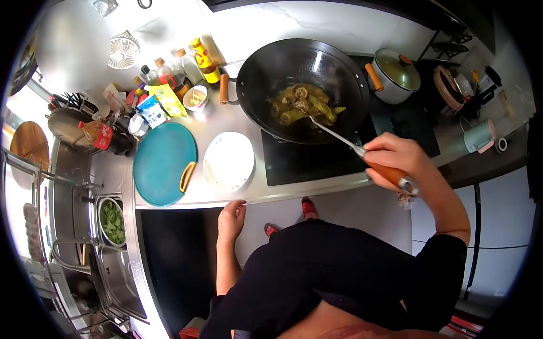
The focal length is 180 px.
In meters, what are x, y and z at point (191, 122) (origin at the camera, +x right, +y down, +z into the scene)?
(-0.344, -0.197, 0.686)

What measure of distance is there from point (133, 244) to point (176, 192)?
1.188 ft

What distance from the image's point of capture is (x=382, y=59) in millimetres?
435

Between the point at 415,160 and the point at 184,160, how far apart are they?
2.284 feet

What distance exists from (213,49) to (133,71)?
0.387 metres

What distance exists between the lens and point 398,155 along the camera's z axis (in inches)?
7.70

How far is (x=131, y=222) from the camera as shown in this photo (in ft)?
1.920

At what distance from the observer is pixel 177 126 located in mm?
681

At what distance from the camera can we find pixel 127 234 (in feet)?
1.879

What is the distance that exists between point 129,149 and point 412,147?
105.0 centimetres

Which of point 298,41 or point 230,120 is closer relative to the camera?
point 298,41

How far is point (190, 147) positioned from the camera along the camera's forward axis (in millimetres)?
639

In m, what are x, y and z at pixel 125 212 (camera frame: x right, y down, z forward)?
(-0.681, 0.214, 0.600)

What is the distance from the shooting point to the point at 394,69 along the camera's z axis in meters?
0.433

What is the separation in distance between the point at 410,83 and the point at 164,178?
104.2cm

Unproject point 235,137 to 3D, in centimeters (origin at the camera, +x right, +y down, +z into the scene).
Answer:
(-12.8, -11.4, 60.8)

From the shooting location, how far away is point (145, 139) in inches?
26.45

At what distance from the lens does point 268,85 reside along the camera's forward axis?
0.540m

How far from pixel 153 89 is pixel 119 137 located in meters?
0.305
